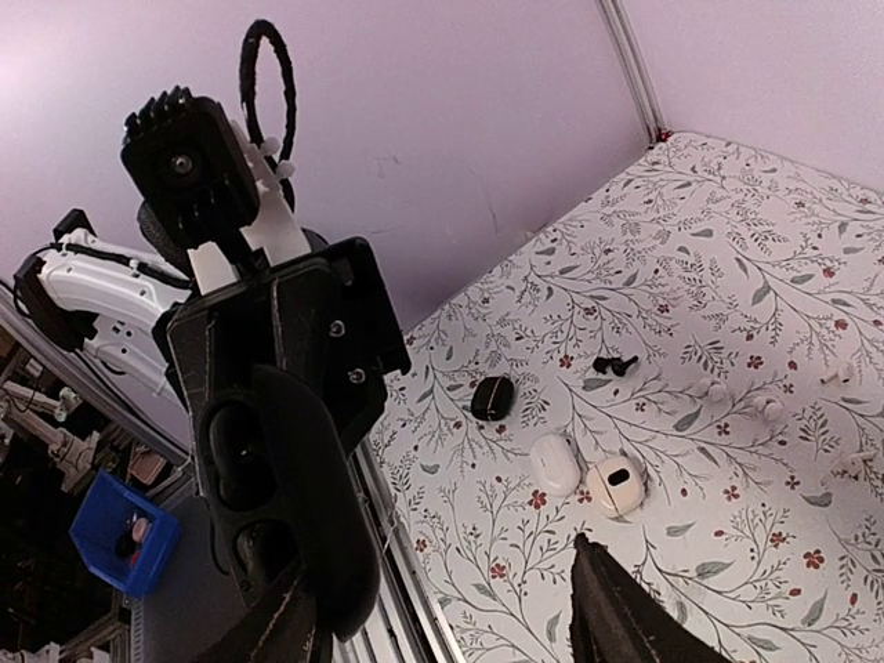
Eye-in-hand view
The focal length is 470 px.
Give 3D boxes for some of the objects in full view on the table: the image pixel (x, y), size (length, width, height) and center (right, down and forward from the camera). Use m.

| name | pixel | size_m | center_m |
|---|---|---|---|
| small white plastic part | [615, 484] | [0.047, 0.045, 0.024] | [0.152, 0.136, 0.373] |
| small white plastic part | [555, 470] | [0.057, 0.038, 0.025] | [0.106, 0.128, 0.418] |
| small black plastic part | [492, 399] | [0.049, 0.038, 0.024] | [0.056, 0.076, 0.514] |

